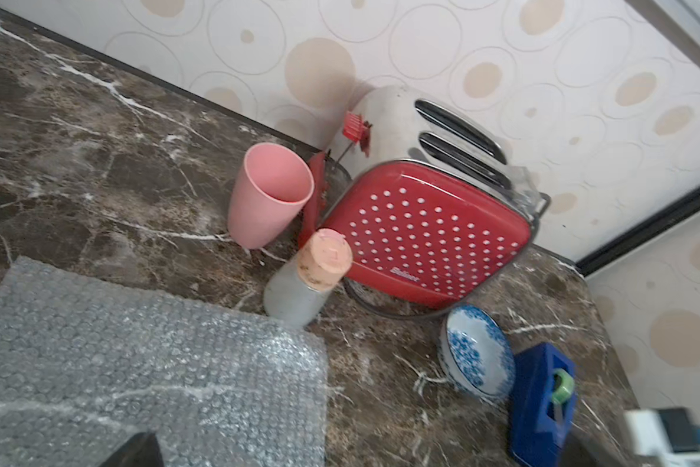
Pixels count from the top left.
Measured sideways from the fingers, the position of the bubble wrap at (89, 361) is 0.225 m left.
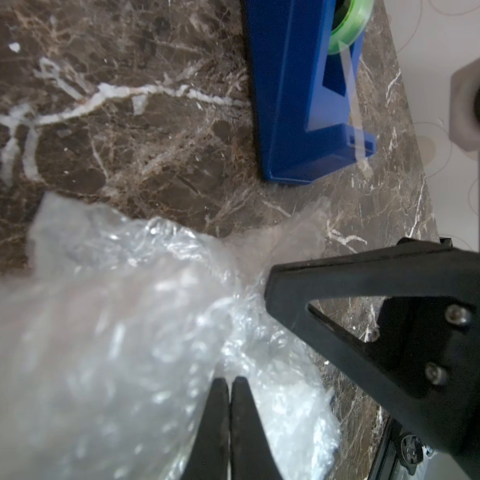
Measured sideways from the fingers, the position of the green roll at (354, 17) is 0.078 m right.
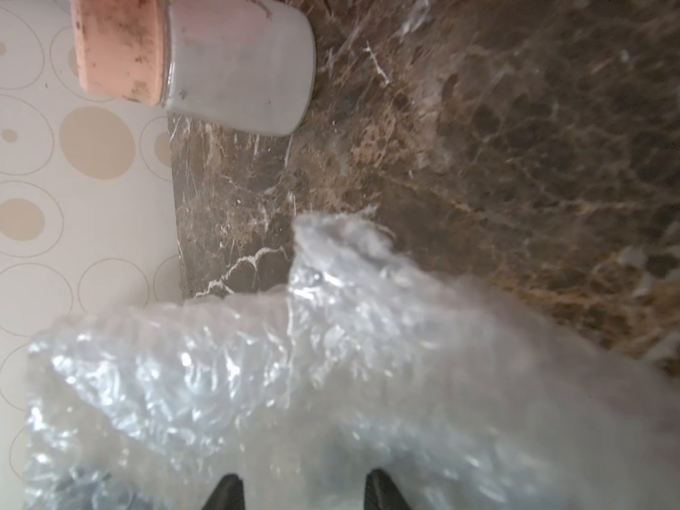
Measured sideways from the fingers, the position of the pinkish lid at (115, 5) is 0.082 m left.
